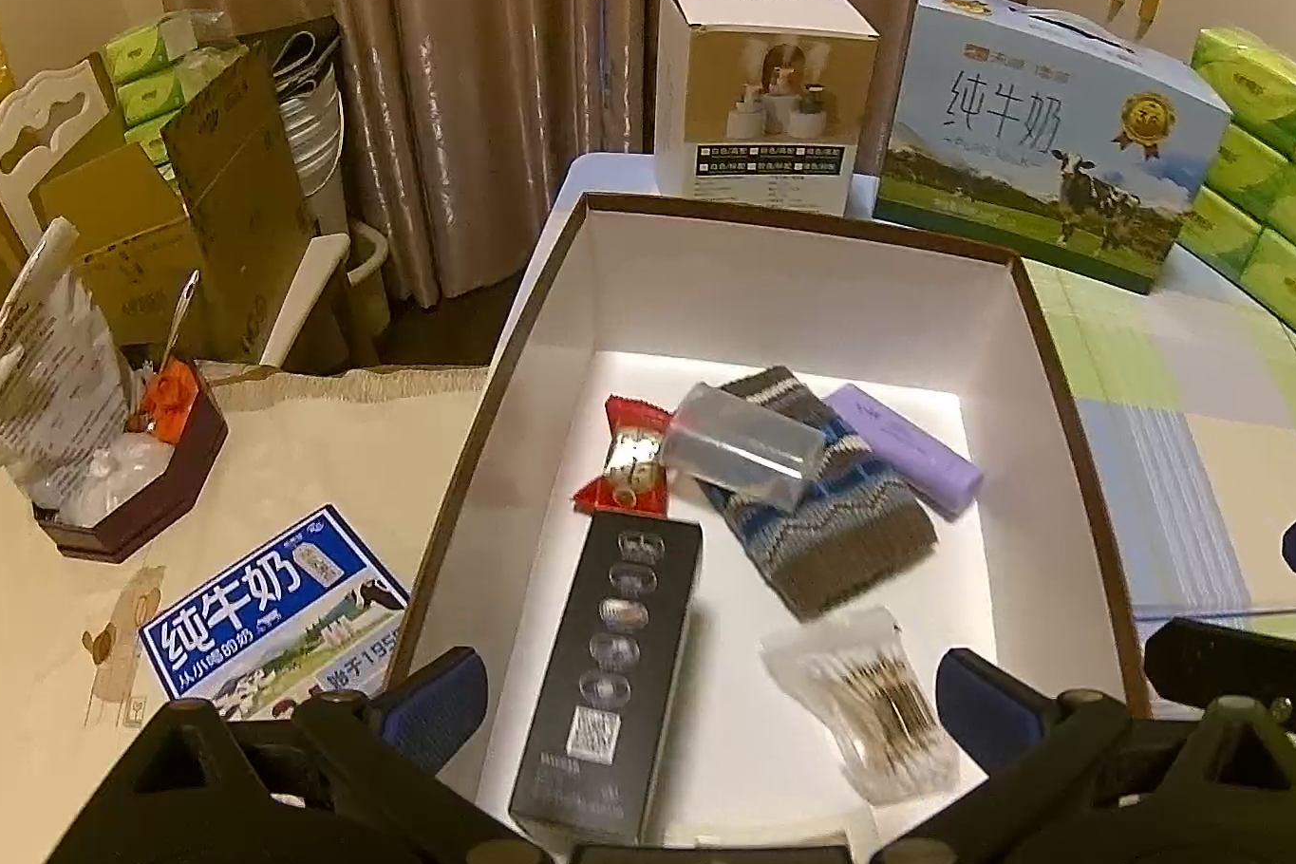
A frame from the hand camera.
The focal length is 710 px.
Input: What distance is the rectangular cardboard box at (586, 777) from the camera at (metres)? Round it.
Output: 0.21 m
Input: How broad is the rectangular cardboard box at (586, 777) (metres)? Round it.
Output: 0.04 m
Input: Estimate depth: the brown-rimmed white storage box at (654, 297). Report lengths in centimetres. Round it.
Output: 40 cm
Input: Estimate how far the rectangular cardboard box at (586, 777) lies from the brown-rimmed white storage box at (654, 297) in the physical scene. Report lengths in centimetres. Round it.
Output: 28 cm
